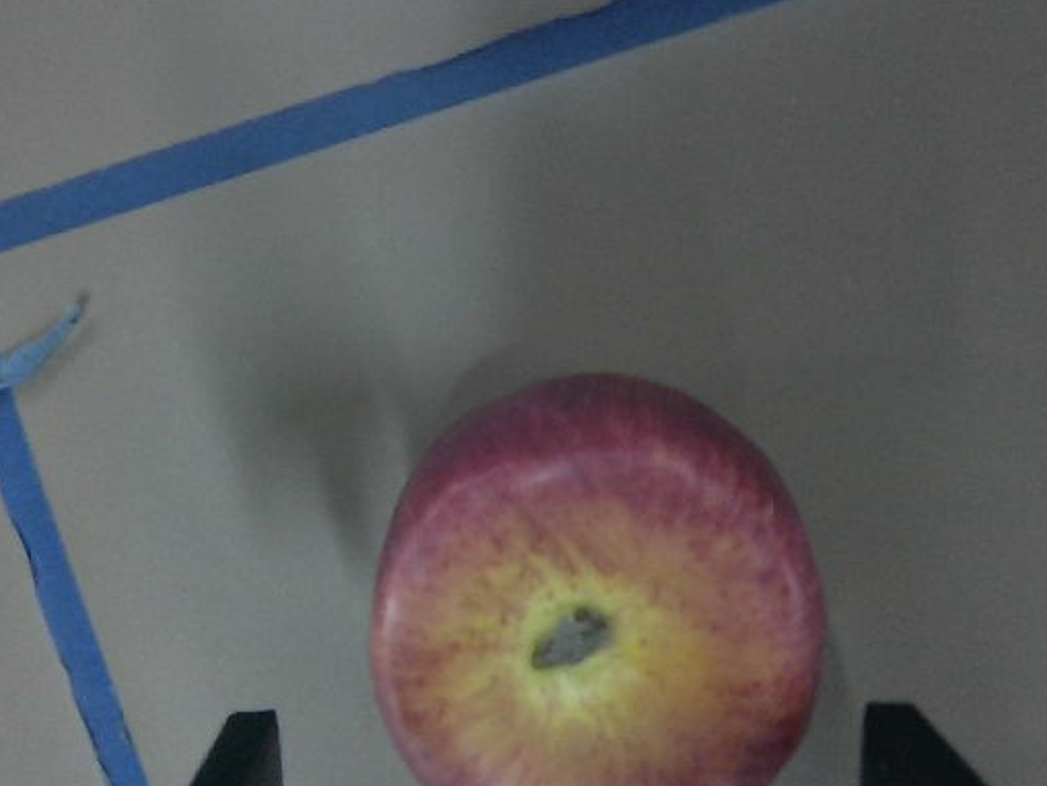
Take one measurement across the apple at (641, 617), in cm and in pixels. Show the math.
True size ≈ 7.5 cm
Edges: (373, 617), (823, 617)
Size in pixels = 823 − 373 = 450 px
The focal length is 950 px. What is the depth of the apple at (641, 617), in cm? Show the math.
Distance from the camera = focal length × true size ÷ size in pixels = 950 × 7.5 ÷ 450 = 15.8 cm
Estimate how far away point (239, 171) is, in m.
0.192
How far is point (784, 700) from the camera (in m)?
0.155
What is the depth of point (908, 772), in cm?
12.9
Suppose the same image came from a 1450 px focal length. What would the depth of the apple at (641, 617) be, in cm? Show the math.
Distance from the camera = focal length × true size ÷ size in pixels = 1450 × 7.5 ÷ 450 = 24.2 cm
